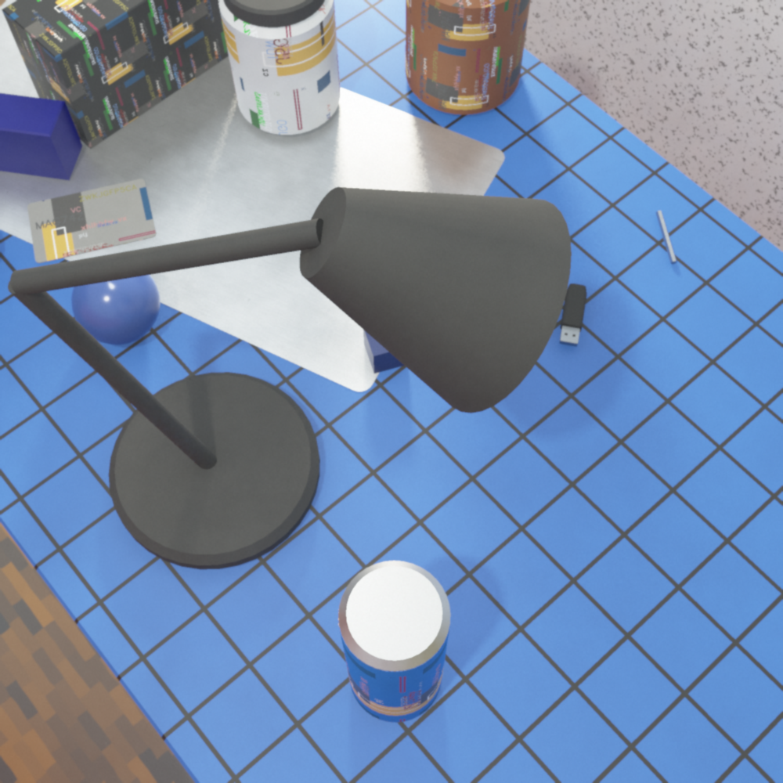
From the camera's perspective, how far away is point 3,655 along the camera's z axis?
4.780ft

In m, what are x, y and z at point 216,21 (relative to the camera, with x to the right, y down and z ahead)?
(-0.132, -0.279, 0.809)

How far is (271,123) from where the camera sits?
0.79 m

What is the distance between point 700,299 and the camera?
739mm

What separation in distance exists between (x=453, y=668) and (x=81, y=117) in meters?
0.47

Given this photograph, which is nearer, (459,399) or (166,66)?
(459,399)

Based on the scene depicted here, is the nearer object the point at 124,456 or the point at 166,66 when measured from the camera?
the point at 124,456

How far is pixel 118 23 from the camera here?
0.74 m

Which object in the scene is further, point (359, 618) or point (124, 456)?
point (124, 456)

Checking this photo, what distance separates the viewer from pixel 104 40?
2.433 ft

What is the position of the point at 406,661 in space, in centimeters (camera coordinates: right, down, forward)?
(0.7, 12.4, 49.3)

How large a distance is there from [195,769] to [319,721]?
0.239 ft

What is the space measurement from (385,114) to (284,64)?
0.11 metres

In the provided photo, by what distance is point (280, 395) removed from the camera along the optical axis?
687mm

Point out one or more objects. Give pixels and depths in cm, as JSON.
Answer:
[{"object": "plug", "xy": [573, 314], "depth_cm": 72.2}, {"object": "can", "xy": [395, 639], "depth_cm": 49.7}]

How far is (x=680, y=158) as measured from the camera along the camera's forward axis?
114.4 centimetres

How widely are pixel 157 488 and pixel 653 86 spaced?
717 millimetres

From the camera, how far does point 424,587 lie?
508mm
